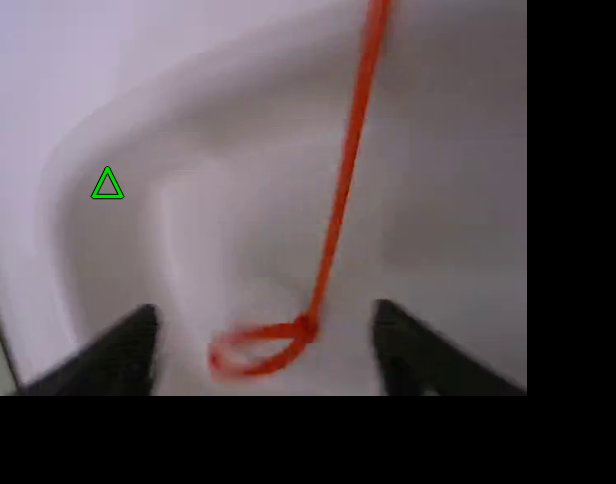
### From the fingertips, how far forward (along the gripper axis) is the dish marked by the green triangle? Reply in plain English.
Close to 4.4 centimetres.

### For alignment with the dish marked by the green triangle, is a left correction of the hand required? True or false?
true

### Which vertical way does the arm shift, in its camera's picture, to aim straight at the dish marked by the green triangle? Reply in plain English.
It's up.

